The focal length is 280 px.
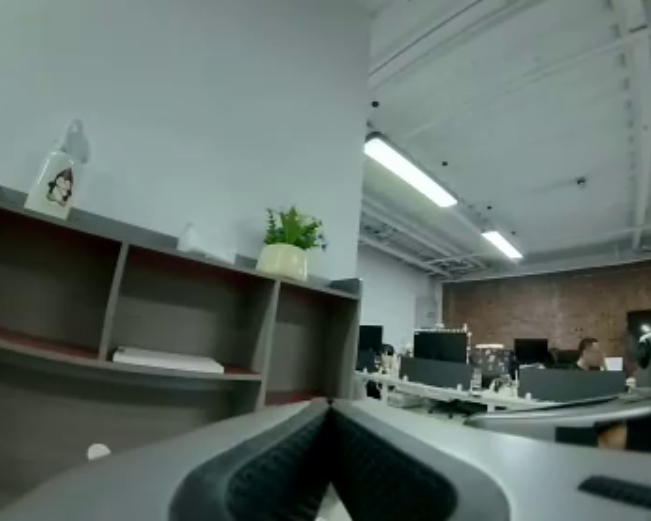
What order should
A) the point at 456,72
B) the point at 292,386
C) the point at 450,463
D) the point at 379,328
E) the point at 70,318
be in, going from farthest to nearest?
the point at 379,328 > the point at 456,72 > the point at 292,386 > the point at 70,318 > the point at 450,463

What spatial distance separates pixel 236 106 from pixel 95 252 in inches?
20.96

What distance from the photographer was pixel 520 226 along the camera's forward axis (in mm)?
3474

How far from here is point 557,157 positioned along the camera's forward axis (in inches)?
82.64

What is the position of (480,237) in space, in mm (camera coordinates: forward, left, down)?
(3973, -2335, -345)

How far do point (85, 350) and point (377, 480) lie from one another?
56.7 centimetres

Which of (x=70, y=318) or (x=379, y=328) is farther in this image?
(x=379, y=328)

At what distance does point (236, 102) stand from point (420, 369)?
8.707ft

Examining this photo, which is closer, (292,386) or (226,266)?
(226,266)

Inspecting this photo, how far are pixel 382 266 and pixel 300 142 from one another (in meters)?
4.04

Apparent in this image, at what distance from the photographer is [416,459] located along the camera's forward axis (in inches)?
2.38

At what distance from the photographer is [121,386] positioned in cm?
46.8

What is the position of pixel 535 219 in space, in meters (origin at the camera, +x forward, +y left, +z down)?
(3.214, -2.733, -0.548)

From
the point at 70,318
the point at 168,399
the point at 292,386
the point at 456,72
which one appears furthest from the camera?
the point at 456,72

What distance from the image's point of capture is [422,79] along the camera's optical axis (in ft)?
5.58

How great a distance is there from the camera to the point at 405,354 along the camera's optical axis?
2.97 meters

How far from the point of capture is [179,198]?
605mm

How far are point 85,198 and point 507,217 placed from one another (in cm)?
403.7

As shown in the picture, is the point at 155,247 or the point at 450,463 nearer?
the point at 450,463

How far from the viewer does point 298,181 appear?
0.83 metres

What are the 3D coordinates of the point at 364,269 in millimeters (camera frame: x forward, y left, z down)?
(4472, -612, 149)

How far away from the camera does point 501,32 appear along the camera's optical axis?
1.24m

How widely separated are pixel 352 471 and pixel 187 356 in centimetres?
54.1
